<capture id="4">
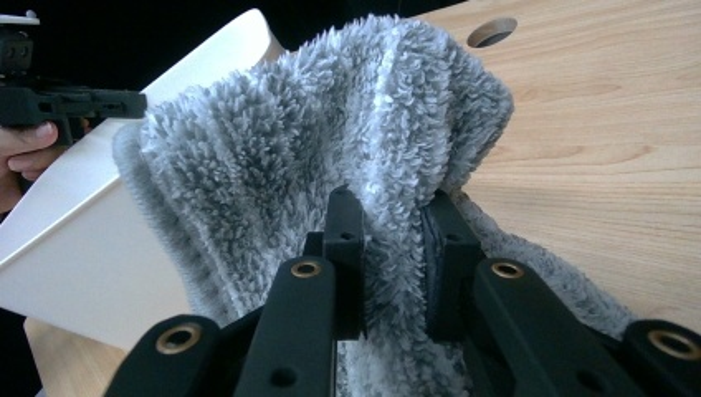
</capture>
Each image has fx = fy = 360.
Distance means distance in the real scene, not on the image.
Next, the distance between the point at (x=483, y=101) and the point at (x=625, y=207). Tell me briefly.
About 6.0 inches apart.
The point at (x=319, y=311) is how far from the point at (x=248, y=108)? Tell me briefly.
About 2.2 inches, straight-line.
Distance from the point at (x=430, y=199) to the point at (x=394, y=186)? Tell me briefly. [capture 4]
They're about 0.4 inches apart.
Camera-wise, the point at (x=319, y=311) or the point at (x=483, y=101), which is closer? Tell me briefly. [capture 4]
Pretty sure it's the point at (x=319, y=311).
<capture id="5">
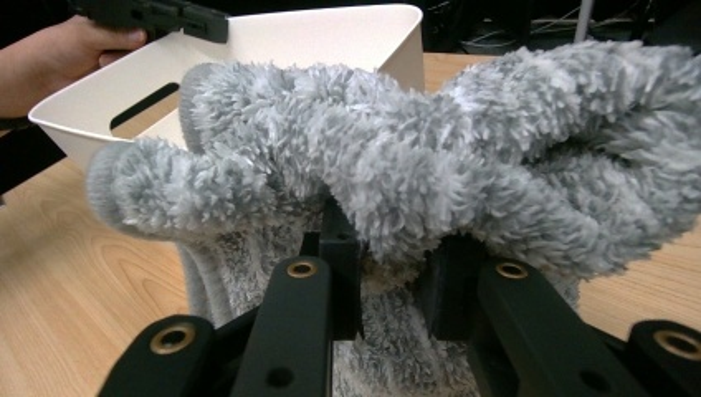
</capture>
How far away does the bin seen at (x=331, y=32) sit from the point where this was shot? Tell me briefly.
11.7 inches from the camera.
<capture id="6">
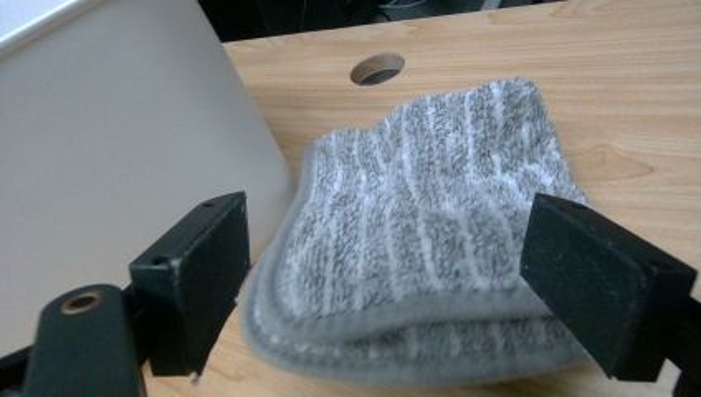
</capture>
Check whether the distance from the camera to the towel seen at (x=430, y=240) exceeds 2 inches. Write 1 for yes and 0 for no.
1
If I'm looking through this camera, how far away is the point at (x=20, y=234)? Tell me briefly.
About 5.3 inches from the camera.
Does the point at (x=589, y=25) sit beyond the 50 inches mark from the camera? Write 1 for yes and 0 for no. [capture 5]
1
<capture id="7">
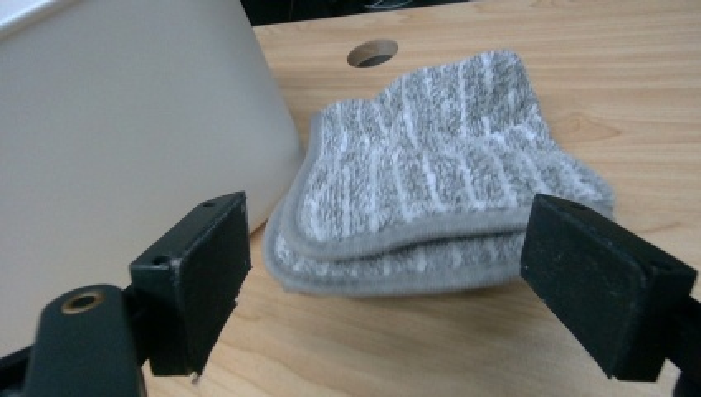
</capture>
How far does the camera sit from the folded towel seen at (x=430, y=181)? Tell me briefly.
That's 5.8 inches.
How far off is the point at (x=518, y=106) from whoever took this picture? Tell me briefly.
7.9 inches or so.
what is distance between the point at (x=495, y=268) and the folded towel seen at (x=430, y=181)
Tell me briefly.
1.6 inches or so.
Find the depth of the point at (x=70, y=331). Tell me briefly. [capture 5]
The point at (x=70, y=331) sits about 11.5 inches away.
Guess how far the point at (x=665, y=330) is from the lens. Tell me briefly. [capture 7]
2.5 inches.
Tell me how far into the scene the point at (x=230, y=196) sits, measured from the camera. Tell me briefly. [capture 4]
About 3.7 inches from the camera.
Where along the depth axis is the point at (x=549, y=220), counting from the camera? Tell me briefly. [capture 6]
It's about 3.3 inches away.
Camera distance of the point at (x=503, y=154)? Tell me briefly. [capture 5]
The depth is 2.8 inches.
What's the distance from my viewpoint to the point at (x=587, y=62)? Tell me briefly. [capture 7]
I'd estimate 9.8 inches.
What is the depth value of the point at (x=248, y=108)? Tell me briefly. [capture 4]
I'd say 3.6 inches.
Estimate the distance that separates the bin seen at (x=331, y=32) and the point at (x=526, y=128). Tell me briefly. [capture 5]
The distance is about 10.4 inches.
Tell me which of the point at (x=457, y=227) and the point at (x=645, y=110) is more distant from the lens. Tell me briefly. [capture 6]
The farther one is the point at (x=645, y=110).
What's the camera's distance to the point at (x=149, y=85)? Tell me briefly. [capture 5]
About 13.2 inches.
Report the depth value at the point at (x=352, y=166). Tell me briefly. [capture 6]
Estimated at 8.0 inches.
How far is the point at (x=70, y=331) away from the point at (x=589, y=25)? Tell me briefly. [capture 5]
Looks like 76.9 inches.
